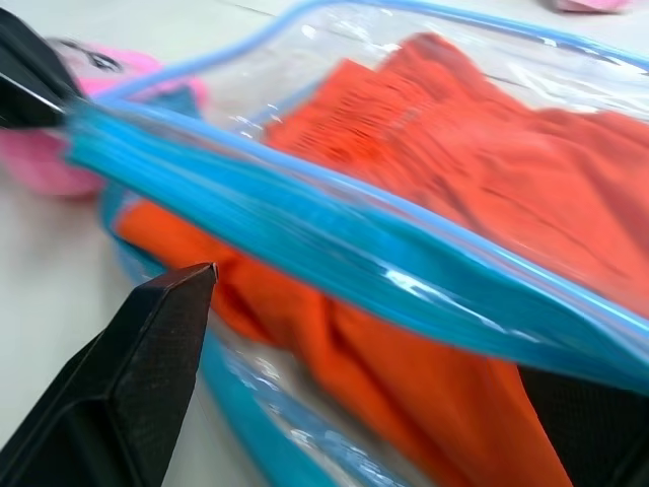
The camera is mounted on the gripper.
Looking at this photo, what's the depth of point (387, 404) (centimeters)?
Looks like 9.8 centimeters.
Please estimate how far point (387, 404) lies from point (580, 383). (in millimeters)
roughly 44 millimeters
